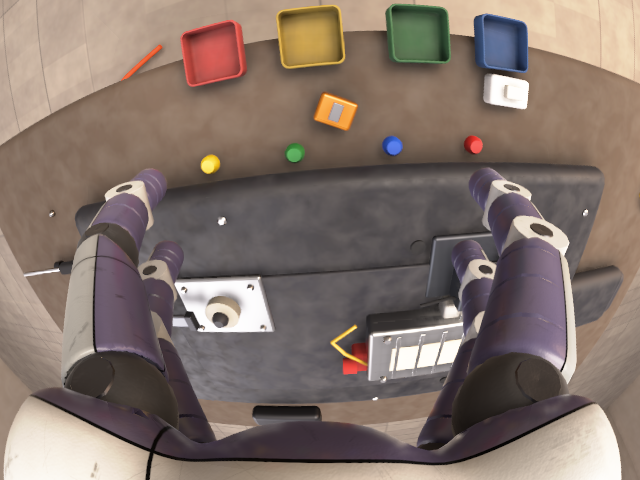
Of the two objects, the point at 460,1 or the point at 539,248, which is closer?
the point at 539,248

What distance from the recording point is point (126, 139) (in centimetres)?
39.6

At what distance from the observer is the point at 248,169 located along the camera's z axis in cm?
42.9

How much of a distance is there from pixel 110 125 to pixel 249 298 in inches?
14.81

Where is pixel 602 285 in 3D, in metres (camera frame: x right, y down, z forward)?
(0.680, 0.110, 0.481)

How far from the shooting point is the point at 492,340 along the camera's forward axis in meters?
0.064

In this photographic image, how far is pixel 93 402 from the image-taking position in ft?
0.127

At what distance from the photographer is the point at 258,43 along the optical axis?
0.341 meters

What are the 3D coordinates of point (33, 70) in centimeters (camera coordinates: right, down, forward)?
(-153.4, -90.8, 86.6)

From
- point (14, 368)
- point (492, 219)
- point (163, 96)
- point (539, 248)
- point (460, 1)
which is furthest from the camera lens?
point (14, 368)

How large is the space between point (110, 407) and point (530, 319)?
96mm

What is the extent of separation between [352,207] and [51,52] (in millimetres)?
1723

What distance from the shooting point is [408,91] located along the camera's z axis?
36.6 centimetres

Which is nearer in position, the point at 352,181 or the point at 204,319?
the point at 352,181

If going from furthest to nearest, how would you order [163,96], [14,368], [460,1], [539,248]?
[14,368] > [460,1] > [163,96] > [539,248]

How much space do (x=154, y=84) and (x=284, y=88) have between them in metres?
0.200

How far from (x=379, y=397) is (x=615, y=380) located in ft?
18.515

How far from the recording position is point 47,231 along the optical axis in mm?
487

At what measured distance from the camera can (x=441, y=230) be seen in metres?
0.414

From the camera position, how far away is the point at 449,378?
11.9cm

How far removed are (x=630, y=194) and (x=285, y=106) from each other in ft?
2.574

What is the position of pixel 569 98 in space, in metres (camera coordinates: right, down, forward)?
(0.427, -0.242, 0.341)

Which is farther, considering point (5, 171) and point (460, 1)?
point (460, 1)
